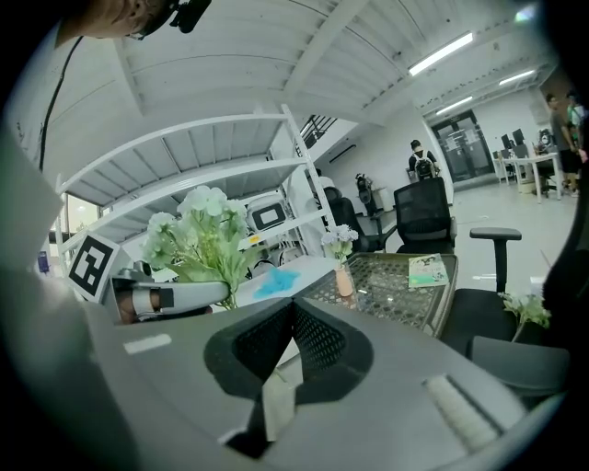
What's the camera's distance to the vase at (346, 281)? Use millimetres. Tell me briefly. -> Roughly 557 mm from the viewpoint.
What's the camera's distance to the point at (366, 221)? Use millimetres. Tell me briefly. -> Roughly 4053 mm from the viewpoint.
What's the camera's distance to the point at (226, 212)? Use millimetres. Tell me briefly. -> Roughly 183 mm from the viewpoint.
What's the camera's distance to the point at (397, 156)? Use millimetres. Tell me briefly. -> Roughly 3057 mm from the viewpoint.
